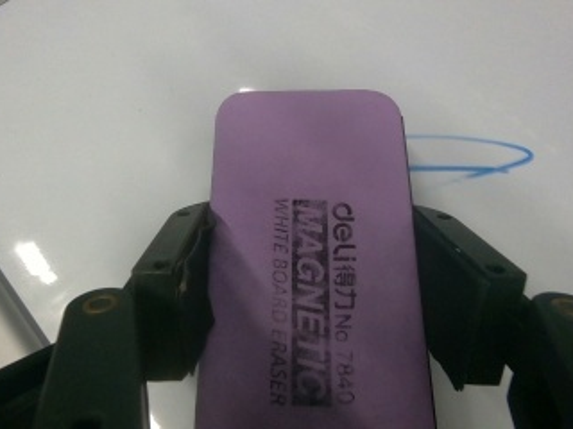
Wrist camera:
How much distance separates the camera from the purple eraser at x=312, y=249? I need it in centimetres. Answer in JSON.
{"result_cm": 8.3}
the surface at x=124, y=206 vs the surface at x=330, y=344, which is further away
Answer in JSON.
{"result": "surface at x=124, y=206"}
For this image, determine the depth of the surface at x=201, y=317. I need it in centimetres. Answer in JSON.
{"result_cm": 7.6}
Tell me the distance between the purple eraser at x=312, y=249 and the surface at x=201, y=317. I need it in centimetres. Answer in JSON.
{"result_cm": 2.7}
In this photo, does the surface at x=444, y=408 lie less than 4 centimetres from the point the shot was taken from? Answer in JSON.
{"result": false}
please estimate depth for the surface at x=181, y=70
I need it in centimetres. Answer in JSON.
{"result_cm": 14.6}
